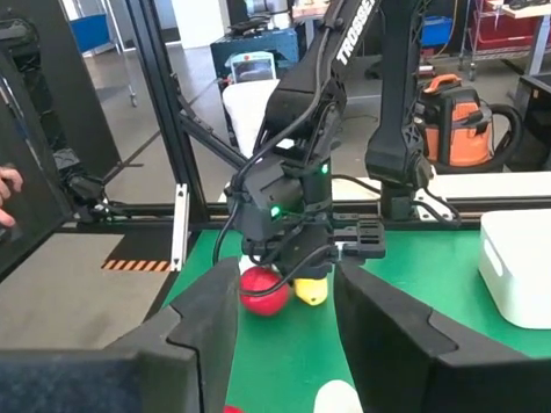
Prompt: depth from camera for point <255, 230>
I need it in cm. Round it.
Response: Estimated at 39 cm.

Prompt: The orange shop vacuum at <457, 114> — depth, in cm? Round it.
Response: Depth: 196 cm.

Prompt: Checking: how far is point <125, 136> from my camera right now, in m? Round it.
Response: It's 3.67 m away.

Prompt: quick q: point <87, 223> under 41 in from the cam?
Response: yes

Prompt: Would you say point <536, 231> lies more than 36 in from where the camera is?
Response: no

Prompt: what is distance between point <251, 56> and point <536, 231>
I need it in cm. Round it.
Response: 233 cm

